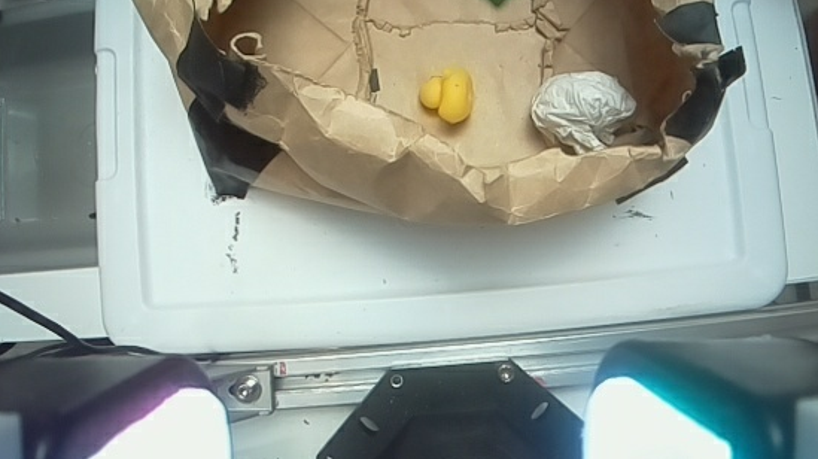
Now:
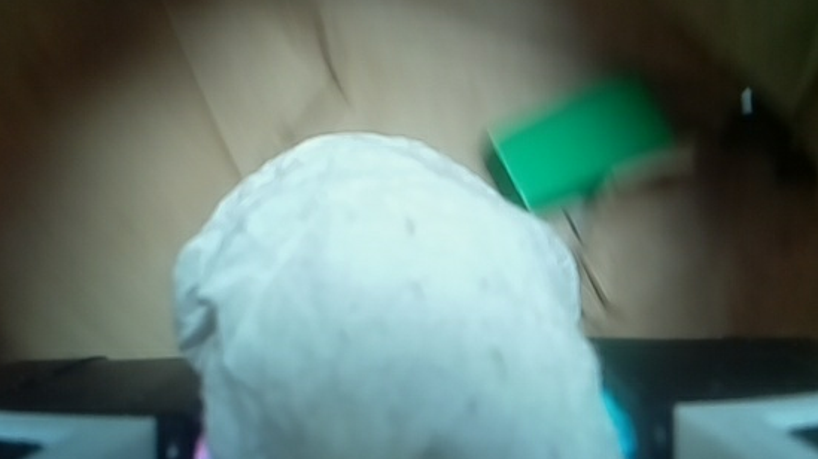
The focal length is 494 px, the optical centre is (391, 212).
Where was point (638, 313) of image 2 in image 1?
[579, 27]
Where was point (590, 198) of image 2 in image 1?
out of view
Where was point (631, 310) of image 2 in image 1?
[574, 27]
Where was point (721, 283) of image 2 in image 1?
out of view
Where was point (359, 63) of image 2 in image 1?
out of view
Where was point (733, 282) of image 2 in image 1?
out of view
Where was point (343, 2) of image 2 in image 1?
out of view
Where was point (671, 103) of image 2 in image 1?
out of view
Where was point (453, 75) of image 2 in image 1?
out of view
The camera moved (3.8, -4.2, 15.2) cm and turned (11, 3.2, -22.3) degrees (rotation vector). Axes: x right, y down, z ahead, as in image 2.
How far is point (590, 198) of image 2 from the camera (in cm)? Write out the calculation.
Same point in image 1: out of view, so can't triangulate
Depth by eye ≈ 17.0 cm
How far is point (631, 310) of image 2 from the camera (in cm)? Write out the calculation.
Same point in image 1: (574, 27)
Lens distortion: small
Without the rotation = (574, 27) rotated by (-11, -3.2, 22.3) degrees = (573, 201)
Disparity in y = 201 - 310 = -109 px
Pixels from centre = 201 - 212 = -11 px
Depth = (focal length × move down - pixels from centre × move ahead) / disparity = (494 × (-4.2) - (-11) × 15.2) / (-109) = (-2074.8 - (-167.2)) / (-109) = -1907.6 / (-109) = 17.5 cm
